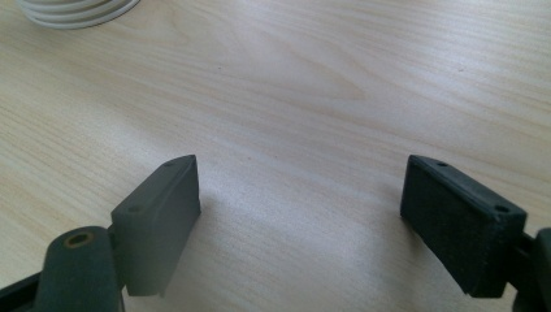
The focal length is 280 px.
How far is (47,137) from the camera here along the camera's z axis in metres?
0.122

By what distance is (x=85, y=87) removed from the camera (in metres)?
0.135

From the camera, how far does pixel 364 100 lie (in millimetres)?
130

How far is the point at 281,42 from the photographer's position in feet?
0.490

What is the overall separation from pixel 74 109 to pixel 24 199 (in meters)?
0.044

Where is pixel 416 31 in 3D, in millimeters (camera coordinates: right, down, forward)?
(77, -67, 153)

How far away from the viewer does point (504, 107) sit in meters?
0.127

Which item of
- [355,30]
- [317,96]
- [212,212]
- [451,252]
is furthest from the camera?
[355,30]

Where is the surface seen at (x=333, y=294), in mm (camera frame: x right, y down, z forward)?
(19, 45, 91)

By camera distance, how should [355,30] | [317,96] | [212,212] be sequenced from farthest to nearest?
[355,30] → [317,96] → [212,212]

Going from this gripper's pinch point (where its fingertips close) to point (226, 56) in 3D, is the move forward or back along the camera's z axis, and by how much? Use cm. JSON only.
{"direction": "forward", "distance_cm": 3.2}

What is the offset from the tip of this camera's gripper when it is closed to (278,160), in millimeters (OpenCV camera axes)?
(-7, -5, 3)

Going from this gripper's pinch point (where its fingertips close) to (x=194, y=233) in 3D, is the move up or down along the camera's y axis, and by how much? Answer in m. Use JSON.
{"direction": "down", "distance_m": 0.021}

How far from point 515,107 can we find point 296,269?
0.122m

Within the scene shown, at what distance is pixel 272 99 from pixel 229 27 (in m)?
0.056

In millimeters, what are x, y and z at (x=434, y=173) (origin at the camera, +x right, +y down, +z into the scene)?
(43, 5, 75)

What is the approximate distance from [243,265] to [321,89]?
0.279ft

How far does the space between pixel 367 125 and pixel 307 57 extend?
4.8 centimetres

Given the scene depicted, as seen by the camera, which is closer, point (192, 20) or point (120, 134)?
point (120, 134)

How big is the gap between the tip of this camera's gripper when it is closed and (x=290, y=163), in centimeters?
0.5

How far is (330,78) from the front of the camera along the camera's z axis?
0.136 meters

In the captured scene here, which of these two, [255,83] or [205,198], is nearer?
[205,198]

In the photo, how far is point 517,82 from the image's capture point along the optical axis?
0.134m

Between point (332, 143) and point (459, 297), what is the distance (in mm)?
68

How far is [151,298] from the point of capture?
9.0 centimetres

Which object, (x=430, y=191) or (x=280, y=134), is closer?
(x=430, y=191)

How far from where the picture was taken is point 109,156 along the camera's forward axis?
0.117 m
